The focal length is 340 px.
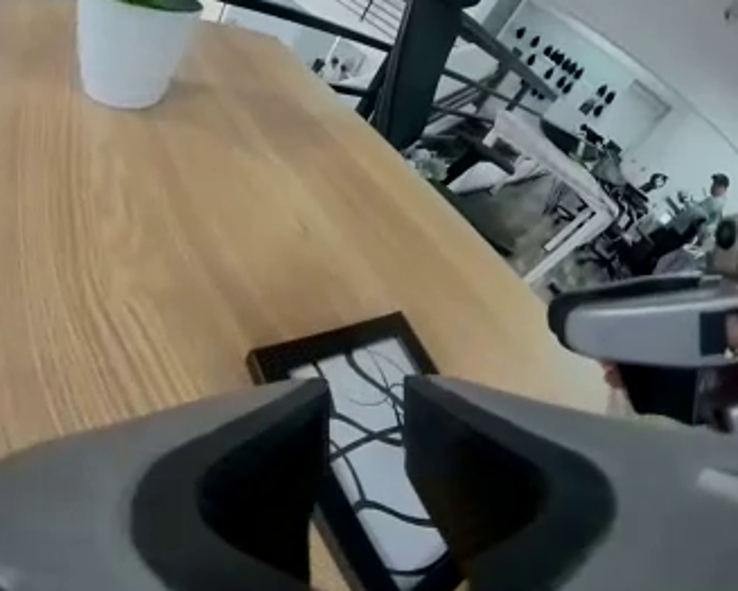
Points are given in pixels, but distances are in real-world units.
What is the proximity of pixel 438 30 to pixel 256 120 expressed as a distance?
0.68m

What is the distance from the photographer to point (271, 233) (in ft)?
0.81

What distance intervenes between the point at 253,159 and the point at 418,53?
60.8 cm

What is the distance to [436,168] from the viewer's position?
41.82 inches

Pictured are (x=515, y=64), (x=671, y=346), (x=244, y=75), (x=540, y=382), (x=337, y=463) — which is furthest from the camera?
(x=515, y=64)

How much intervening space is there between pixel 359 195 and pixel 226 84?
0.21 metres

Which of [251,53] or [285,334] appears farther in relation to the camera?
[251,53]

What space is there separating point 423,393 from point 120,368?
0.457 ft

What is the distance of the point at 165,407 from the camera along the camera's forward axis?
14.8 cm

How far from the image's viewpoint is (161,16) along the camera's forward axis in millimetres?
167

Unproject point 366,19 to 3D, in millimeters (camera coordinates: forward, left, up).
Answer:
(4911, 28, 4998)

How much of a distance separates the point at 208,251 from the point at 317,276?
0.08m

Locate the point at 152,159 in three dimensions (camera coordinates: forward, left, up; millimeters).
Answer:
(218, 167, 97)

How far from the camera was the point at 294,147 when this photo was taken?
0.33 metres

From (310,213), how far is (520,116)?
6.277 feet

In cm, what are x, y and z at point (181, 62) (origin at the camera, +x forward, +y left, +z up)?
(31.1, 22.8, 26.8)

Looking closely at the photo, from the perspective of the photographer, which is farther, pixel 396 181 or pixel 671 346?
pixel 396 181

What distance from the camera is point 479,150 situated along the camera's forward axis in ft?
3.52

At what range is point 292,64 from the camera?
1.564ft

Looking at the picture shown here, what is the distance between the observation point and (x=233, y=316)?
0.19 meters

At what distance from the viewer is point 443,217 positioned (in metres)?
0.40

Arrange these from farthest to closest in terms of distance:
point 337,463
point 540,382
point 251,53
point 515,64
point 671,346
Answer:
1. point 515,64
2. point 251,53
3. point 540,382
4. point 337,463
5. point 671,346

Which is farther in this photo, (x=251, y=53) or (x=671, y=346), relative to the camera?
(x=251, y=53)
